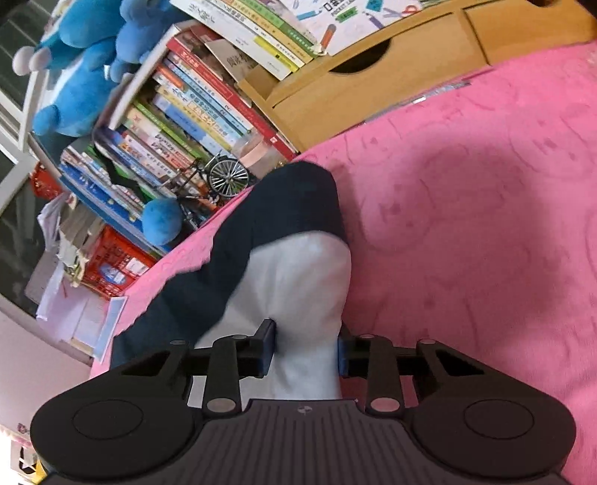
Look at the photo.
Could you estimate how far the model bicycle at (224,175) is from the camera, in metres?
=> About 0.392 metres
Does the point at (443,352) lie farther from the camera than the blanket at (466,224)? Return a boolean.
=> False
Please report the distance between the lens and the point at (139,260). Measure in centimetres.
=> About 49.3 centimetres
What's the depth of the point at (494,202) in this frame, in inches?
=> About 5.4 inches
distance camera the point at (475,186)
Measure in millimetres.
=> About 151 millimetres
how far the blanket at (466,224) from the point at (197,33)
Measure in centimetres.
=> About 34.6 centimetres
